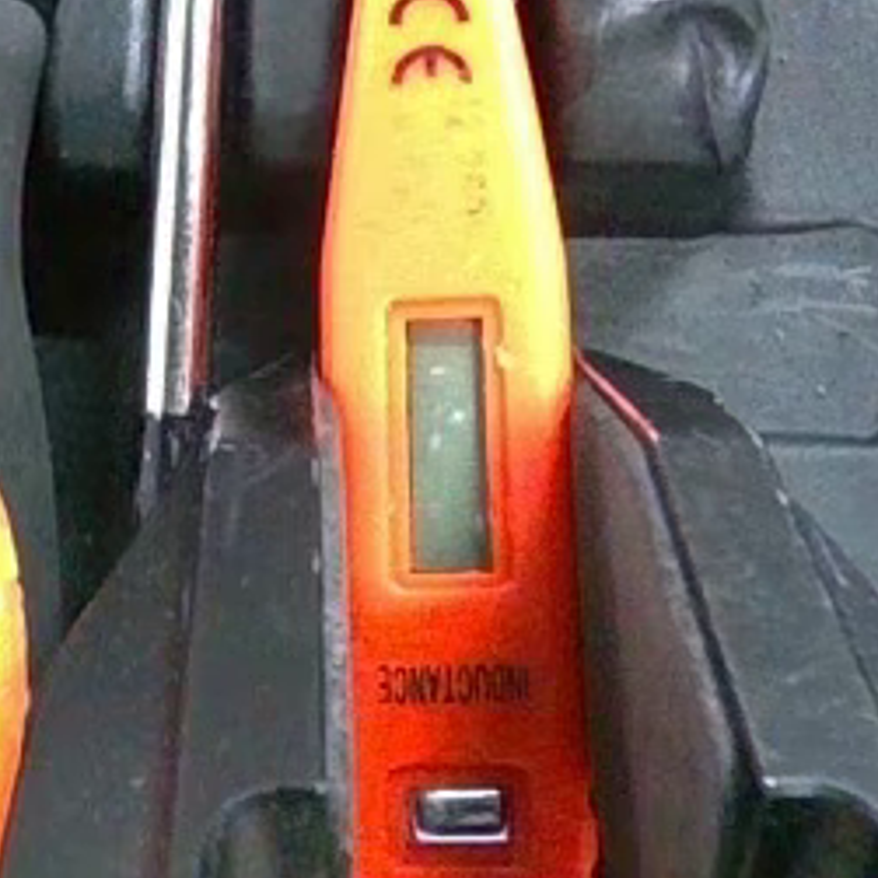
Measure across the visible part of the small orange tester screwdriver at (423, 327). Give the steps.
Physical size ≈ 1.6 cm
Opposite edges: (321, 332), (569, 322)
Apparent size = √((569 - 321)² + (332 - 322)²) = 248 px
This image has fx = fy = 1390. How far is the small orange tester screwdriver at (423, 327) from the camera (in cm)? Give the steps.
Distance from the camera = focal length × physical size / apparent size = 1390 × 1.6 / 248 = 9.0 cm
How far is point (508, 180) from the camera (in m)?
0.087
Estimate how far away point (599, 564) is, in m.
0.080
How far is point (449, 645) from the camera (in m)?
0.084
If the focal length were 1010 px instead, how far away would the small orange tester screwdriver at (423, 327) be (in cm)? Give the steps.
Distance from the camera = focal length × physical size / apparent size = 1010 × 1.6 / 248 = 6.5 cm
